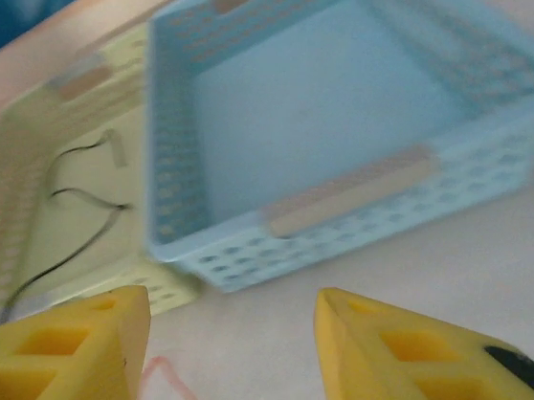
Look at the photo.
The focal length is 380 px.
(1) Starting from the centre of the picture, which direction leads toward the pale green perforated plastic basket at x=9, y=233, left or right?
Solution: Left
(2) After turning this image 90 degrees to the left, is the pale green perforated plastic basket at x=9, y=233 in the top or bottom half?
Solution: Bottom
